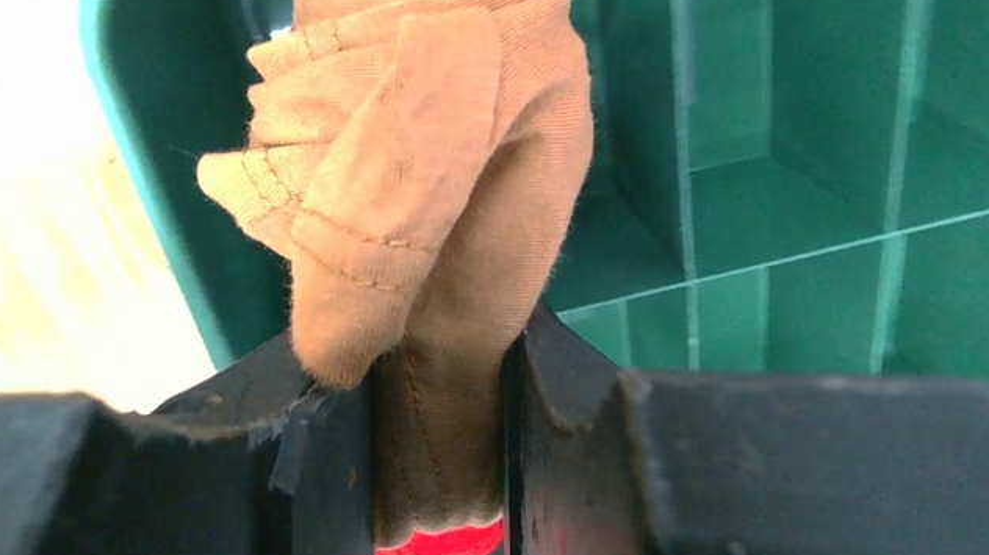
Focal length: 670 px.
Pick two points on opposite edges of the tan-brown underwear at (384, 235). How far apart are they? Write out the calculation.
True span ≈ 5.4 cm
Edge pixels: (200, 187), (548, 278)
Span in pixels = √((548 - 200)² + (278 - 187)²) = 360 px
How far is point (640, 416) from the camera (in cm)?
3.4
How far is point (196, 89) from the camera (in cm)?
17.3
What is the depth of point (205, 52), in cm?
18.5
